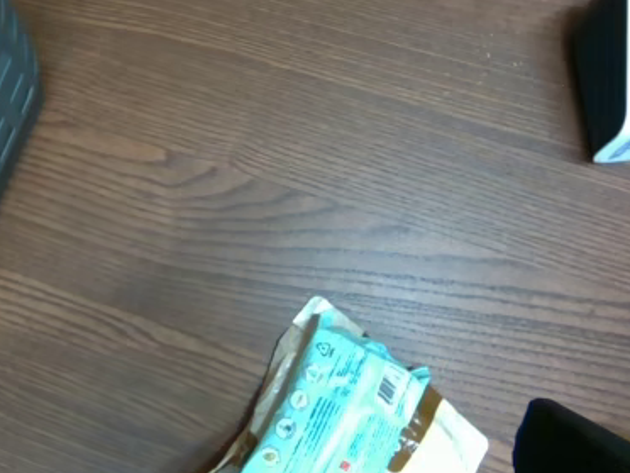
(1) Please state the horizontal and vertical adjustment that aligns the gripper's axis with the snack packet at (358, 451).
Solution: In the wrist camera view, aligning the jaws with the snack packet at (358, 451) takes a move of 73 mm to the right and 193 mm down.
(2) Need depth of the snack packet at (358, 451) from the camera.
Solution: The depth of the snack packet at (358, 451) is 332 mm.
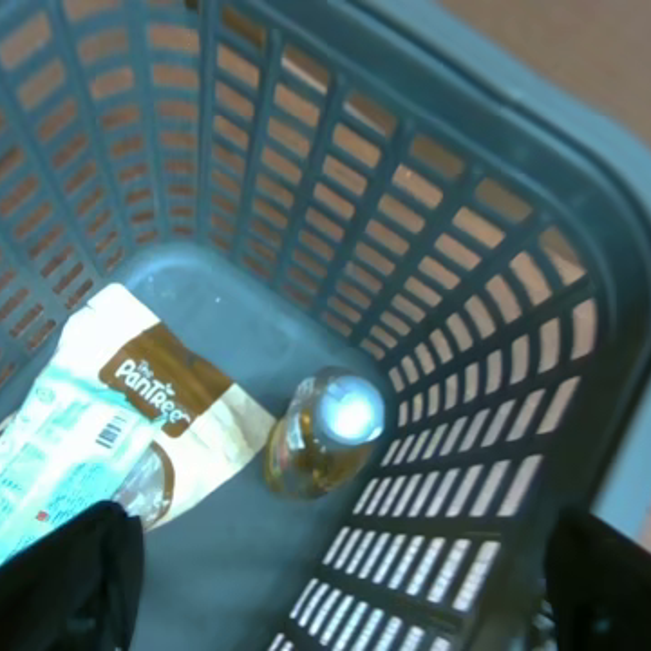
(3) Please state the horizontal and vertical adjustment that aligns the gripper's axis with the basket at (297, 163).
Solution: In the wrist camera view, aligning the jaws with the basket takes a move of 17 mm to the left and 12 mm up.
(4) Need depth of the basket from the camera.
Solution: The depth of the basket is 315 mm.
